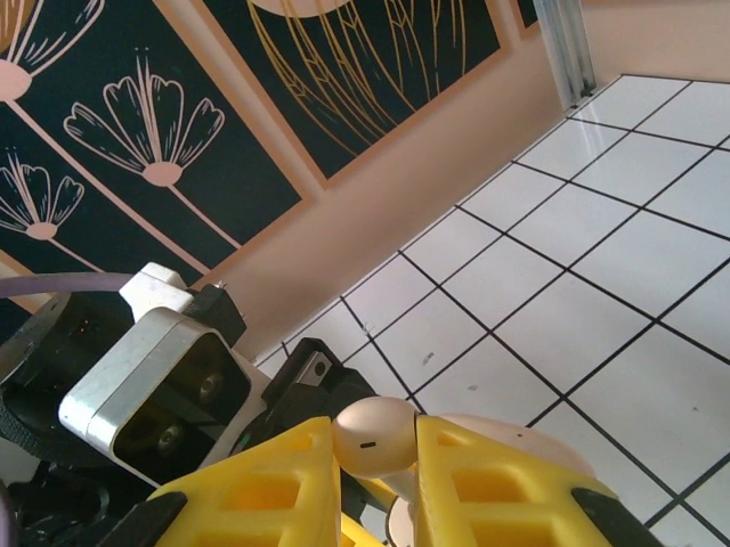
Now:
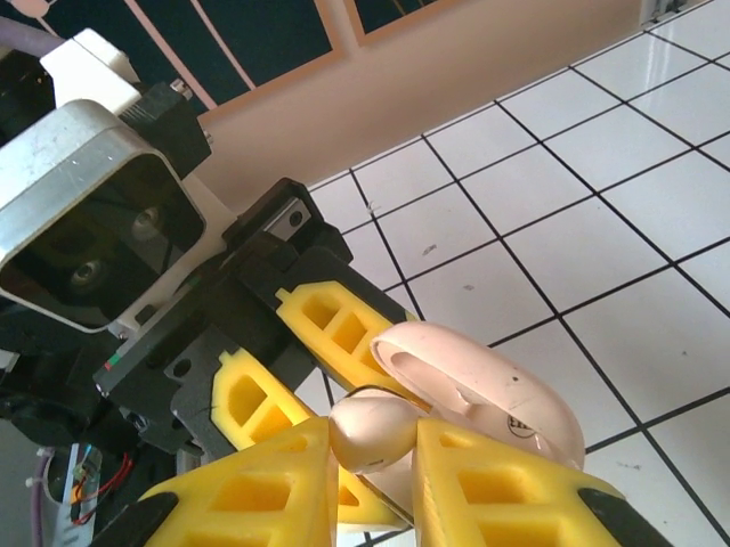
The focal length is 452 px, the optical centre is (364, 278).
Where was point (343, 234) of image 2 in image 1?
[346, 360]
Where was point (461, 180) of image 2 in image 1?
[442, 285]
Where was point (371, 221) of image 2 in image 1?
[369, 342]
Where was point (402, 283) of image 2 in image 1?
[409, 397]
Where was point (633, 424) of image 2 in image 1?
[669, 497]
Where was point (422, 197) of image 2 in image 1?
[411, 309]
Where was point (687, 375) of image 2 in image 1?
[704, 431]
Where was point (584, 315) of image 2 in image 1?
[588, 390]
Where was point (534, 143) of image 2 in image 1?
[499, 235]
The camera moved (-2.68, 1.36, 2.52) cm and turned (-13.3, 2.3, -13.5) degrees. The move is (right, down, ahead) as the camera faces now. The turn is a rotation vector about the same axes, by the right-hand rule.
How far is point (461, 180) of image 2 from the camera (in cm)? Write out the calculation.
Same point in image 1: (442, 285)
Lens distortion: small
With the camera's turn undone = (442, 285) rotated by (13.3, -2.3, 13.5) degrees = (433, 196)
Shift in x = 433 - 461 = -28 px
Pixels from centre = 433 - 364 = 69 px
Depth = (focal length * move right - pixels from centre * move ahead) / shift = (452 * (-2.68) - 69 * 2.52) / (-28) = (-1211.36 - 173.88) / (-28) = -1385.24 / (-28) = 49.5 cm
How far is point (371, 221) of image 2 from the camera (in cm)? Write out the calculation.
Same point in image 1: (369, 342)
Lens distortion: small
With the camera's turn undone = (369, 342) rotated by (13.3, -2.3, 13.5) degrees = (348, 235)
Shift in x = 348 - 371 = -23 px
Pixels from centre = 348 - 364 = -16 px
Depth = (focal length * move right - pixels from centre * move ahead) / shift = (452 * (-2.68) - (-16) * 2.52) / (-23) = (-1211.36 - (-40.32)) / (-23) = -1171.04 / (-23) = 50.9 cm
